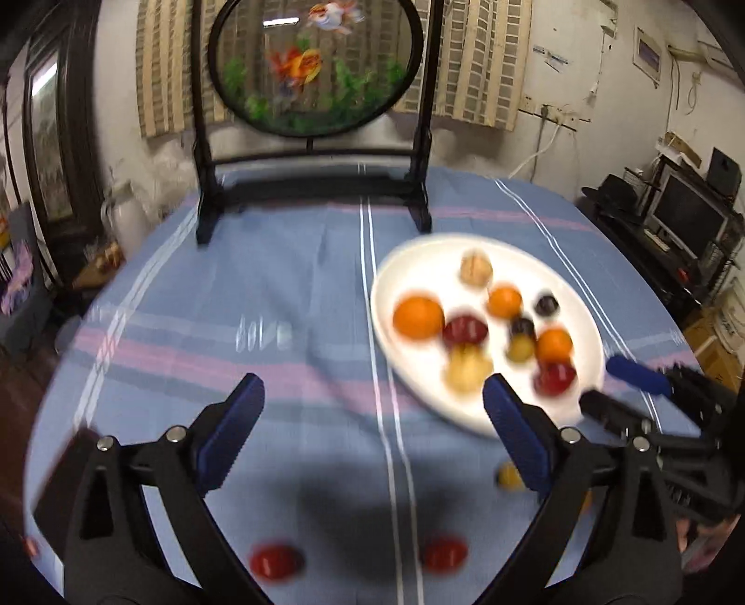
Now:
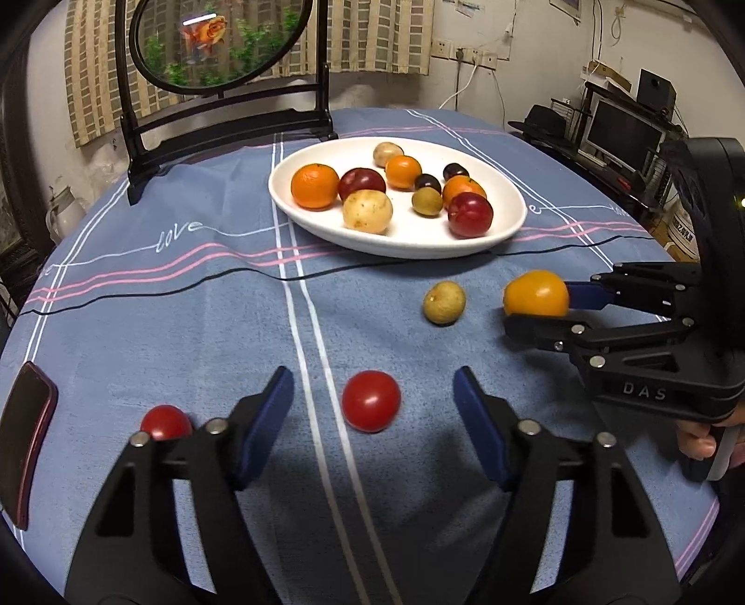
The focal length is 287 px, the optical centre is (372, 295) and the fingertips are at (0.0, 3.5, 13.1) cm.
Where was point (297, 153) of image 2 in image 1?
[396, 255]
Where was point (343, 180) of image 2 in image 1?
[450, 326]
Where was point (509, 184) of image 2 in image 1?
[590, 319]
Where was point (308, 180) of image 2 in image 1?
[414, 319]
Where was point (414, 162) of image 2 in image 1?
[516, 296]
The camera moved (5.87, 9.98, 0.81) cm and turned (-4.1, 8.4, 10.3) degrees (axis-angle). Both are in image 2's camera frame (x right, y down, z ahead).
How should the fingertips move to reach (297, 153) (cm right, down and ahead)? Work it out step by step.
In image 1: (396, 255)
Lens distortion: too large to triangulate
Depth by eye ≈ 29.2 cm
Right of the camera ≈ -8.6 cm
Down from the camera ≈ -16.3 cm
From the fingertips = (right, down, depth) − fingertips = (-8.6, -16.3, 29.2) − (0.0, 3.5, 13.1) = (-8.6, -19.8, 16.1) cm
Between the fingers? no
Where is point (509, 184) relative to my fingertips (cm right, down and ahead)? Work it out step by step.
In image 1: (590, 319)
Lens distortion: too large to triangulate
Depth by eye ≈ 27.5 cm
Right of the camera ≈ 15.2 cm
Down from the camera ≈ -12.3 cm
From the fingertips = (right, down, depth) − fingertips = (15.2, -12.3, 27.5) − (0.0, 3.5, 13.1) = (15.2, -15.8, 14.4) cm
Between the fingers? no
